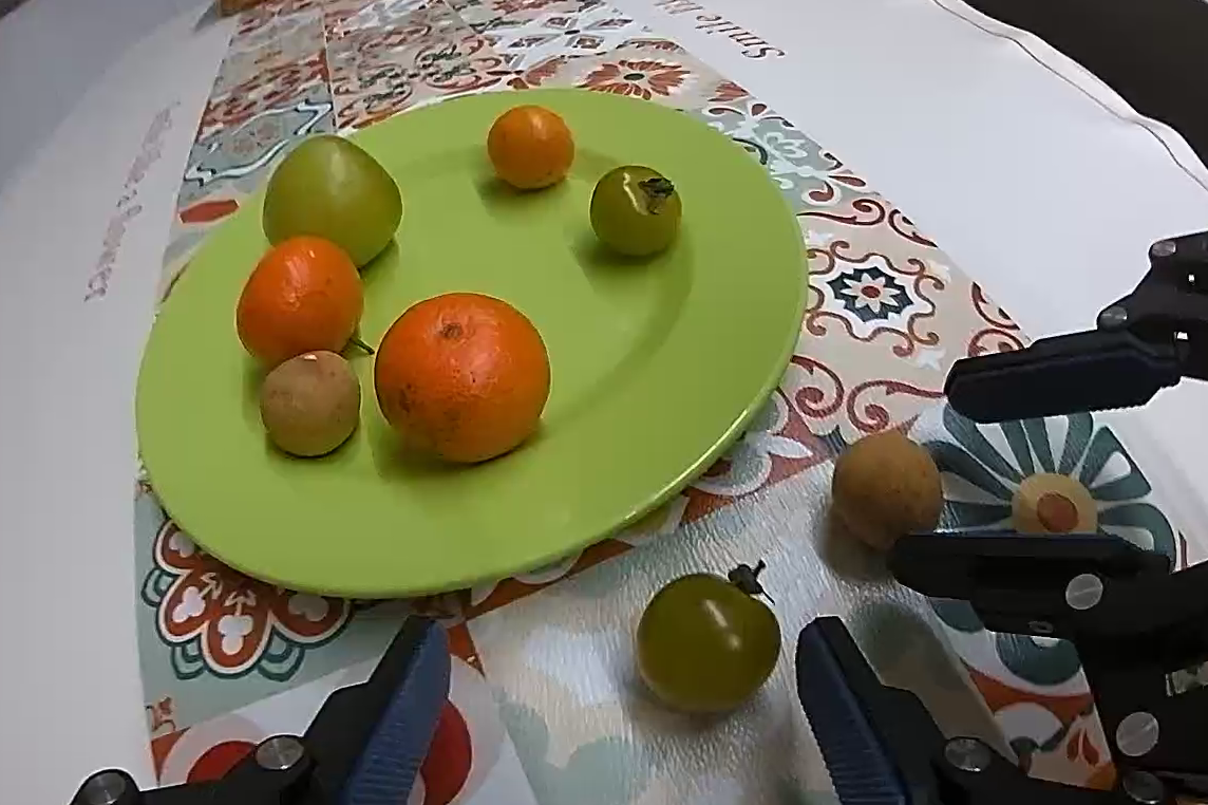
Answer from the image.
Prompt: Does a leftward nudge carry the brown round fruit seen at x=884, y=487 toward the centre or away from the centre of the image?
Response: toward the centre

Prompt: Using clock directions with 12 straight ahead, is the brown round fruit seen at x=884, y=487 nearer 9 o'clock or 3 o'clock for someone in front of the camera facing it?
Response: 9 o'clock

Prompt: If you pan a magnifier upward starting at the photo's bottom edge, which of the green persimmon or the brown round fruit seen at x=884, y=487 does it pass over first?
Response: the green persimmon

